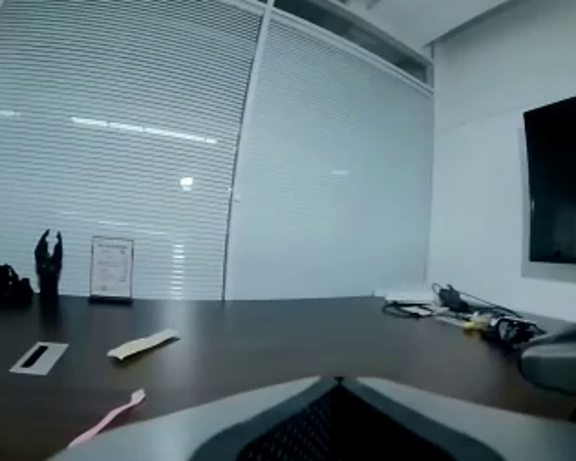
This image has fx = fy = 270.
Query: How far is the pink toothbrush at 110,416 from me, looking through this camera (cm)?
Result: 35.6 centimeters or so.
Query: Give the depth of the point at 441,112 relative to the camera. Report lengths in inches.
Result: Its depth is about 67.4 inches.
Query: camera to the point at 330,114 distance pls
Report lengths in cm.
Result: It's about 145.2 centimeters away.
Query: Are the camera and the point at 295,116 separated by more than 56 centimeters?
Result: Yes
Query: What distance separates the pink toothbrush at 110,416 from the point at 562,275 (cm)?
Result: Straight line: 159.0 centimeters.
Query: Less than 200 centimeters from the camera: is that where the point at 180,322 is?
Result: Yes
